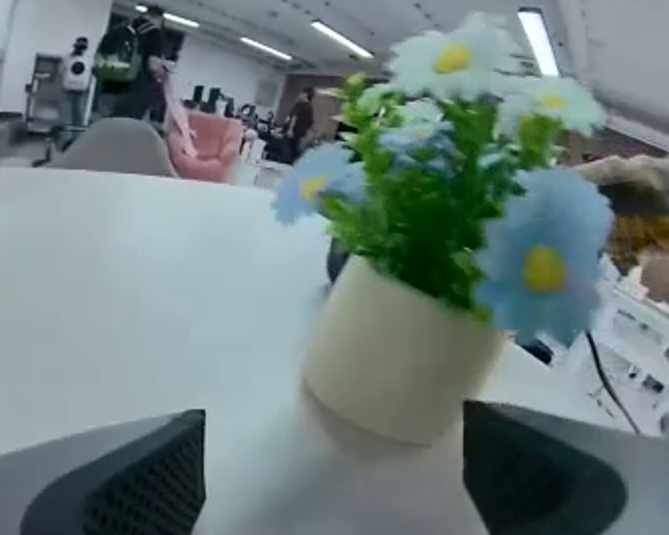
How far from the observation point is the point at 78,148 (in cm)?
77.6

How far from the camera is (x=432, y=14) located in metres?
3.08

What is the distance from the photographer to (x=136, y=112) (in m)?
1.44

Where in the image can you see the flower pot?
[396,352]

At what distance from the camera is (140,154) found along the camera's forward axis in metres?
0.90

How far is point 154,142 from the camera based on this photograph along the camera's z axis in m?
0.92

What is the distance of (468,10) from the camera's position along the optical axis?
8.753 feet
